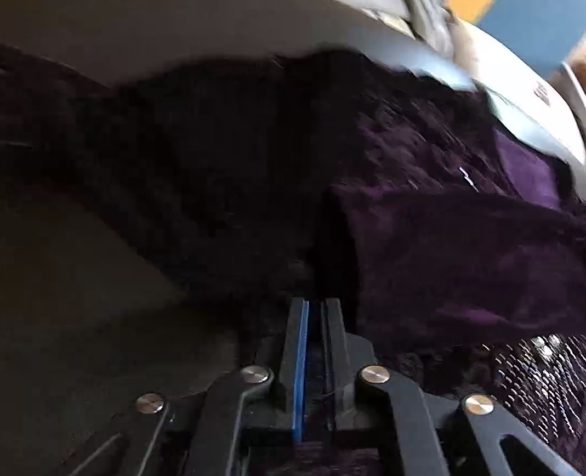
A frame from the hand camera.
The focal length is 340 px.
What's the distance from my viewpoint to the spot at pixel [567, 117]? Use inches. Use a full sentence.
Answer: The estimated depth of the spot at pixel [567, 117] from the camera is 25.4 inches.
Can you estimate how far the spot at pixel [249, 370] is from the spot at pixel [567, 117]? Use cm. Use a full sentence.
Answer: A straight line from the spot at pixel [567, 117] to the spot at pixel [249, 370] would be 99.8 centimetres long.
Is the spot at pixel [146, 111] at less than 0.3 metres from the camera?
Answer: yes
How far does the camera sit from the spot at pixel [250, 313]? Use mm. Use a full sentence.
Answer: From the viewpoint of this photo, the spot at pixel [250, 313] is 158 millimetres away.
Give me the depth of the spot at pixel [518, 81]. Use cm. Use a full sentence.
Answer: The distance between the lens and the spot at pixel [518, 81] is 57.5 centimetres.
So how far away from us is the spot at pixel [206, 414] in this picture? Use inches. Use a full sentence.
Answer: The z-distance from the camera to the spot at pixel [206, 414] is 2.6 inches.
